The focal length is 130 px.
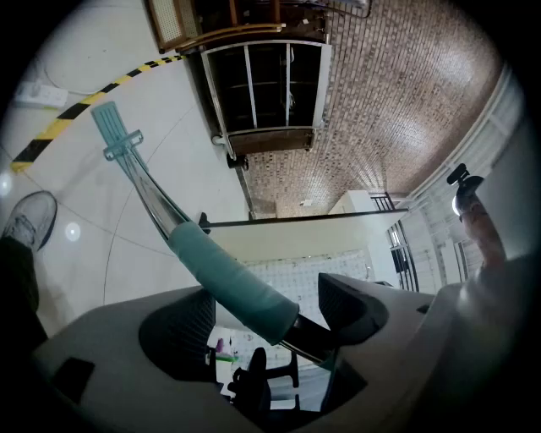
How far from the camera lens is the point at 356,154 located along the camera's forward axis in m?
1.905

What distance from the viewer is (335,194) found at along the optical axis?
9.846 feet

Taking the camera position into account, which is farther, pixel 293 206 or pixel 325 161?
pixel 293 206

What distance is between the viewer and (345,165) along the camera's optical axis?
215.7 centimetres

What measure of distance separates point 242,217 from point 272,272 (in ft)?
4.369

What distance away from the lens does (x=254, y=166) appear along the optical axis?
213.1cm

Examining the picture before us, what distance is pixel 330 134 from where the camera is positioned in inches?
63.04

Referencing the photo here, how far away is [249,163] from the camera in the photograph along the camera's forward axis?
2.065 m

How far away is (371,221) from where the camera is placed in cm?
93.2

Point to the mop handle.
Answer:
(227, 275)

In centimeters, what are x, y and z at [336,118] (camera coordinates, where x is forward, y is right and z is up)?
(136.7, 87.9, 131.2)

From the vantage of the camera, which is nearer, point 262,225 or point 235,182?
point 262,225

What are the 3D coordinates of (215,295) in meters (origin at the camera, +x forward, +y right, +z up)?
(0.082, -0.042, -0.060)

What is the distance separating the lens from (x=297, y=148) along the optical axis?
4.303 feet

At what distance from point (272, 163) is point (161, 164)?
70.95 inches

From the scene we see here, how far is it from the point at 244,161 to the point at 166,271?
1.666 meters

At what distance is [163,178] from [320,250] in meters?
1.584

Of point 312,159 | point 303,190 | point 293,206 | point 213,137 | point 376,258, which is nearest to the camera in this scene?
point 213,137
